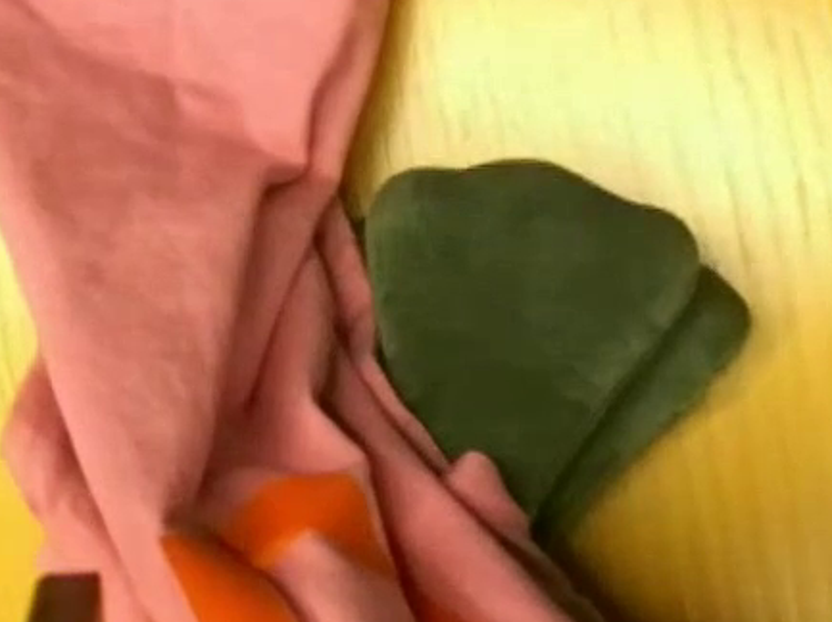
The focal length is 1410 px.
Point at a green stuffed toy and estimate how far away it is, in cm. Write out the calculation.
Pixel: (523, 317)
Opposite edges: (398, 175), (664, 434)
Size in pixels = √((664 - 398)² + (434 - 175)²) = 371 px
Physical size ≈ 7.8 cm
Distance = focal length · physical size / size in pixels = 1410 · 7.8 / 371 = 29.6 cm
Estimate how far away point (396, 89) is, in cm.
32.5
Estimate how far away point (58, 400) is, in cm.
25.6
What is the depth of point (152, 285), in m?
0.269
